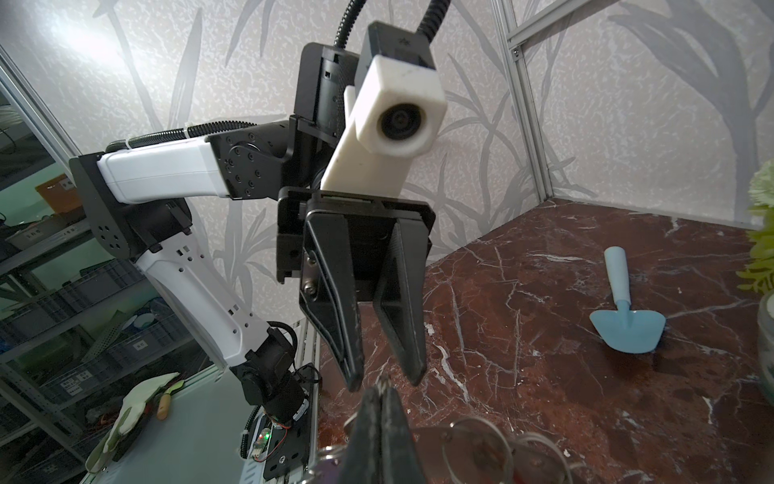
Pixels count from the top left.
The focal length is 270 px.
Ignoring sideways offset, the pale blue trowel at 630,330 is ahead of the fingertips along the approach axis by 19.7 cm.
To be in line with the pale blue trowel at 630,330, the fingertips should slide 32.5 cm right.
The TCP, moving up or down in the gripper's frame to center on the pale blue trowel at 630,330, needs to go 15.9 cm down.
